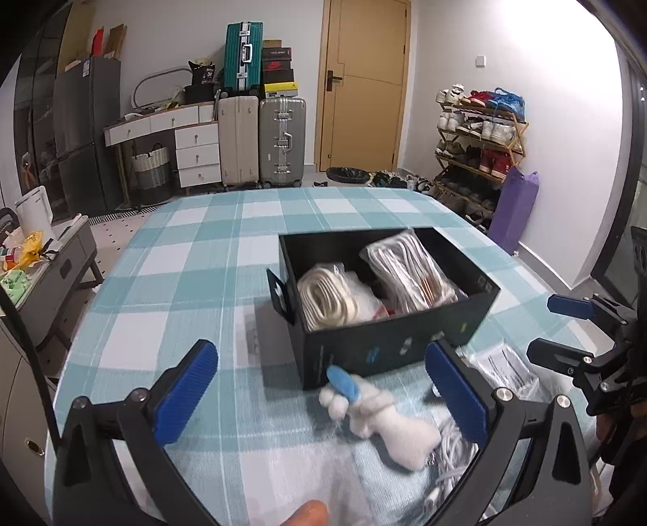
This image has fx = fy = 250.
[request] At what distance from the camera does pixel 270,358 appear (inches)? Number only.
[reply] 7.9
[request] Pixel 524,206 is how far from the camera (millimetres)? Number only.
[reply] 1057
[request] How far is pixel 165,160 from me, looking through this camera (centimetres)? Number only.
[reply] 153.9
